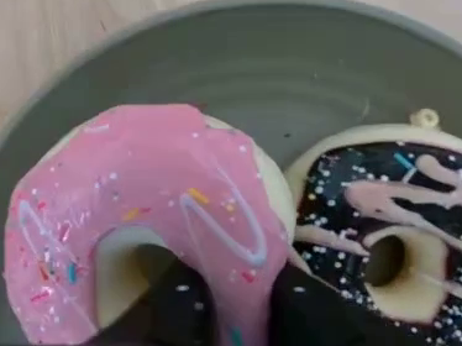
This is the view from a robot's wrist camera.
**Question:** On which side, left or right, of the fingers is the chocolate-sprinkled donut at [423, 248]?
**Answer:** Right

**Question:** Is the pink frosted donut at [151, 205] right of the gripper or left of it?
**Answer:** Left

